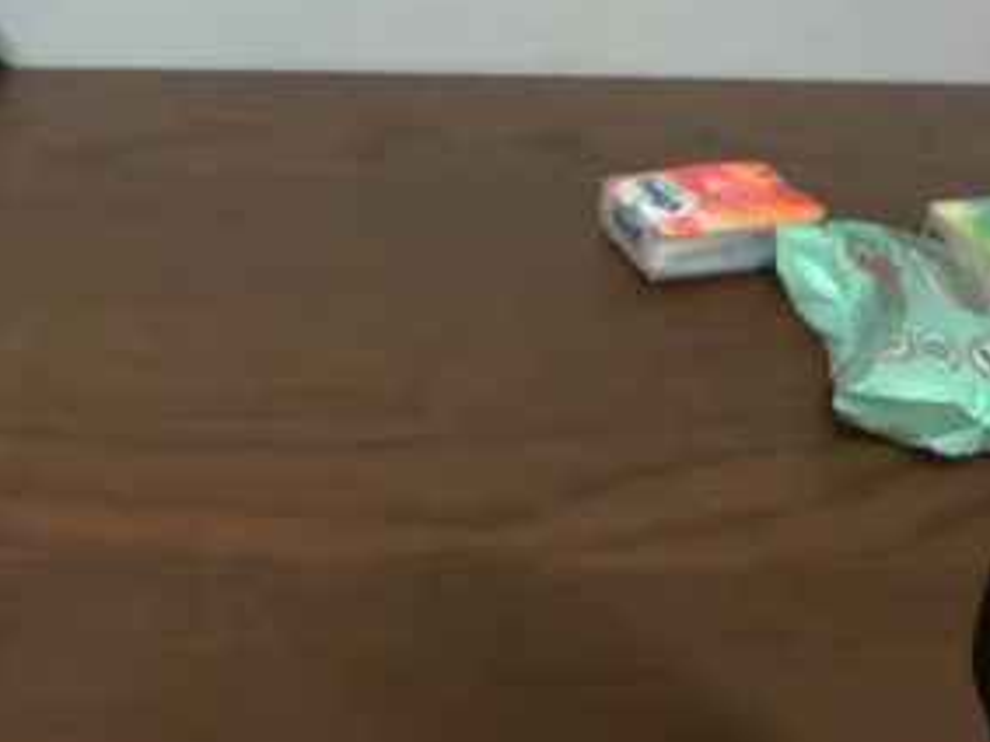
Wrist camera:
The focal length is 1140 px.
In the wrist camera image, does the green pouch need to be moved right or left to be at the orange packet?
left
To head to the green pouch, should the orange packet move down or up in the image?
down
